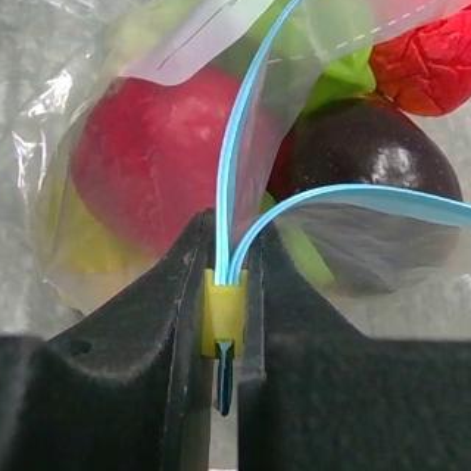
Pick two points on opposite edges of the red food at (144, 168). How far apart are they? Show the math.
Actual size ≈ 5.5 cm
Endpoints: (129, 241), (162, 85)
Apparent size = √((162 − 129)² + (241 − 85)²) = 159 px
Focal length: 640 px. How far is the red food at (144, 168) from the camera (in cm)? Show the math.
Distance = focal length × actual size / apparent size = 640 × 5.5 / 159 = 22.1 cm
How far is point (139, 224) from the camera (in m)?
0.215
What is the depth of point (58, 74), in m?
0.354
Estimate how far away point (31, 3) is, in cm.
36.5
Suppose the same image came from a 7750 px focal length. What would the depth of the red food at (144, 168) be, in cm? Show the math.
Distance = focal length × actual size / apparent size = 7750 × 5.5 / 159 = 268.1 cm
